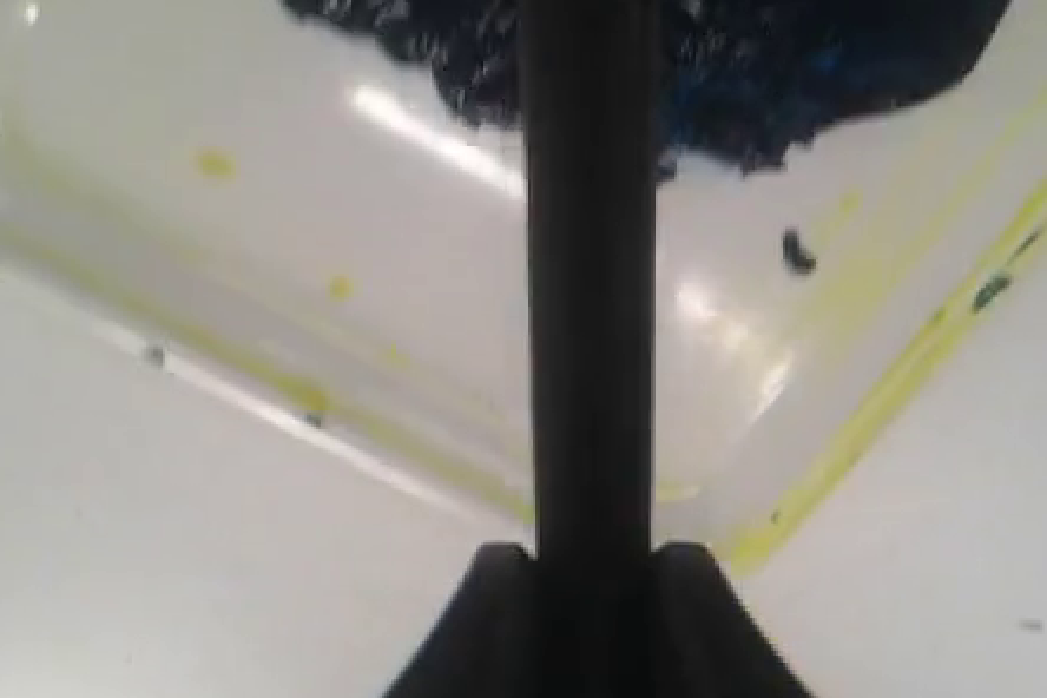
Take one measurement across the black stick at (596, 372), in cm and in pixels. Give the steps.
Real size ≈ 1.1 cm
Edge pixels: (531, 372), (652, 372)
Apparent size = 652 - 531 = 121 px
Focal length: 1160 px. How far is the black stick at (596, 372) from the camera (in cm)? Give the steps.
Distance from the camera = focal length · real size / apparent size = 1160 · 1.1 / 121 = 10.5 cm
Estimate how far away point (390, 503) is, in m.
0.264
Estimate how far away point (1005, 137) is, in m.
0.214
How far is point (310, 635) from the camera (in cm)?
28.3
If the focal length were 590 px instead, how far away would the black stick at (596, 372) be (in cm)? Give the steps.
Distance from the camera = focal length · real size / apparent size = 590 · 1.1 / 121 = 5.4 cm
